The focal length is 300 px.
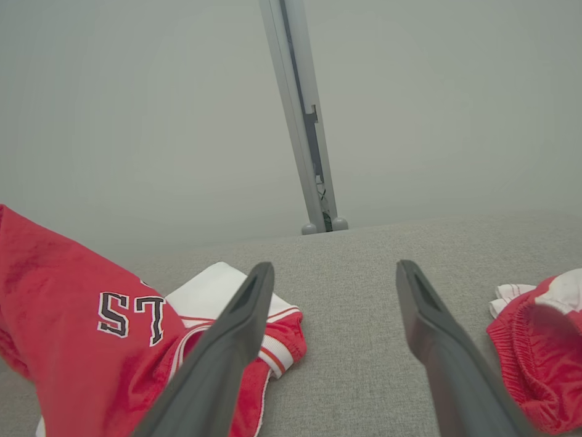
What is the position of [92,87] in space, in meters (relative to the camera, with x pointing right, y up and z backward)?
(-0.393, 0.259, -0.669)

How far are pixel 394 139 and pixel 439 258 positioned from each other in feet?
1.282

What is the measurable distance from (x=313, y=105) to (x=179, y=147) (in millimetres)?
304

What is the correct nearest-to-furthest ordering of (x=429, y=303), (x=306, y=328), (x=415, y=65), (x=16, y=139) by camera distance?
(x=429, y=303), (x=306, y=328), (x=415, y=65), (x=16, y=139)

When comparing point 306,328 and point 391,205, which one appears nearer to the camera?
point 306,328

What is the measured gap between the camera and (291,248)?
0.419 m

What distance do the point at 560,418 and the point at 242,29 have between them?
68.4 centimetres

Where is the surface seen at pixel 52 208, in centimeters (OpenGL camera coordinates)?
(-57.4, 2.1, -80.4)

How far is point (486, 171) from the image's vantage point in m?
0.637

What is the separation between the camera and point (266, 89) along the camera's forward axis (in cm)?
63.4

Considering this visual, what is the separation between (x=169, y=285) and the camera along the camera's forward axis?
15.35 inches

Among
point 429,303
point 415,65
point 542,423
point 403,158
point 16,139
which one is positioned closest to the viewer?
point 429,303

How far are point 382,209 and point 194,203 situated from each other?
0.449m

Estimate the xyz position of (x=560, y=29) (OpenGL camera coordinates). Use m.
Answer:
(0.490, 0.350, -0.504)

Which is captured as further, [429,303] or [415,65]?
[415,65]

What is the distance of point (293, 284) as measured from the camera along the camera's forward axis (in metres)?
0.331

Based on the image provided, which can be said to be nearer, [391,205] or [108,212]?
[391,205]

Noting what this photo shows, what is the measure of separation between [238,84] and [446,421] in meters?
0.668

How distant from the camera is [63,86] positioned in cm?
67.4

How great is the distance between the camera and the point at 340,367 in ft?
0.723

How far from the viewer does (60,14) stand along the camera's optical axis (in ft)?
2.025

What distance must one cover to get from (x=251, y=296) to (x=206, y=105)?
0.644 metres

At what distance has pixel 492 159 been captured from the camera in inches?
24.58
